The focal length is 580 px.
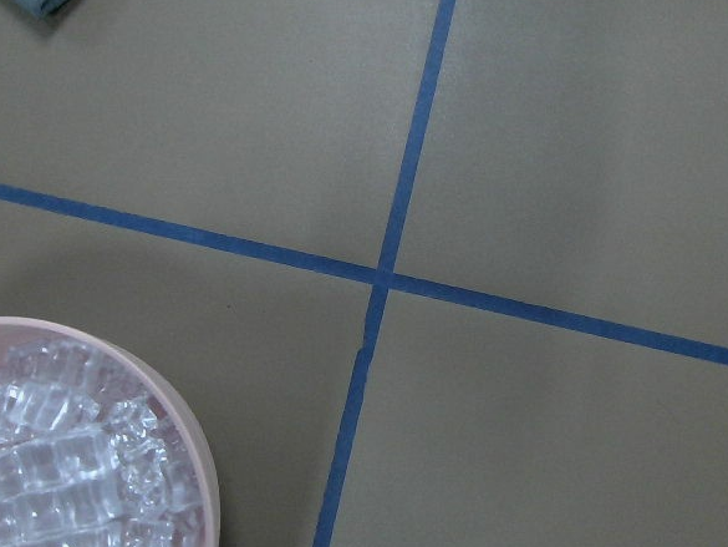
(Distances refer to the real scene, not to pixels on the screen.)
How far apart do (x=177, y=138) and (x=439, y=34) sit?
181mm

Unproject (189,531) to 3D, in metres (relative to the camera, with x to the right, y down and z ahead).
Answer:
(-0.090, 0.133, 0.300)

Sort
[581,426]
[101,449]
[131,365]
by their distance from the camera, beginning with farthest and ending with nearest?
1. [581,426]
2. [101,449]
3. [131,365]

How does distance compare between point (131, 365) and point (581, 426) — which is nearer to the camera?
point (131, 365)

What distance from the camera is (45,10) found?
0.36 m

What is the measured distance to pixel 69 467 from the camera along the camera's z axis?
29.5cm

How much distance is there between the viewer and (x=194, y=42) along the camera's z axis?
1.223 feet

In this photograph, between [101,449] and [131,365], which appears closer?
[131,365]

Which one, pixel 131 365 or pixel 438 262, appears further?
pixel 438 262

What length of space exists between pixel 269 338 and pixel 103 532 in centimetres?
13.3

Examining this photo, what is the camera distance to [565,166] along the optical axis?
1.170 feet

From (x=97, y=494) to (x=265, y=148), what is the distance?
0.22 m

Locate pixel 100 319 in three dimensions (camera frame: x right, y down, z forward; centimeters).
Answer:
(-16.5, 2.9, 36.1)

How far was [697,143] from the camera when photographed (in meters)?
0.35

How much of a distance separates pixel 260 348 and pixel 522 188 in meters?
0.19

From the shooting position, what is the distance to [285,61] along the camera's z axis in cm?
36.9

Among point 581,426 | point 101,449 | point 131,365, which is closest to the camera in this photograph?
point 131,365

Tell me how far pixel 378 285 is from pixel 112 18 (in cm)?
24.9

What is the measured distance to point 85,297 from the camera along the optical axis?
36.3cm

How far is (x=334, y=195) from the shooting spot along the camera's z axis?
361 mm

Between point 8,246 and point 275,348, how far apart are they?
184mm

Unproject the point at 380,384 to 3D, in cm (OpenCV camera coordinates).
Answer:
(1.0, 6.7, 35.2)

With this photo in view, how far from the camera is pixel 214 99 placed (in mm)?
369
